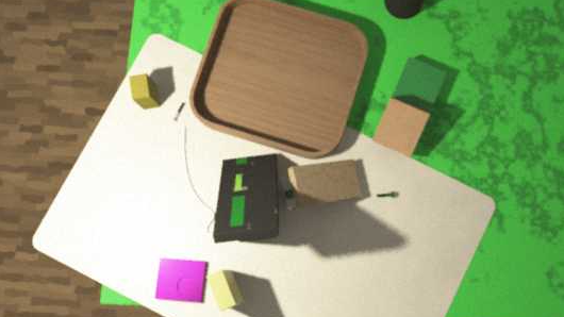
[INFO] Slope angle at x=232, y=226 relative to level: 51°
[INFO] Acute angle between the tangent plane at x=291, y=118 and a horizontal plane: 0°
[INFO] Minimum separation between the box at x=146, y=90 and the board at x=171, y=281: 26.3 cm
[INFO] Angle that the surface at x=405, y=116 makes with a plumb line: 70°
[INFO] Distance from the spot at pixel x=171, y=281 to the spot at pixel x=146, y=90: 32.4 cm
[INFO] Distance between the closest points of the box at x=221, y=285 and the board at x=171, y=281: 2.0 cm
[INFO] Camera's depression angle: 79°
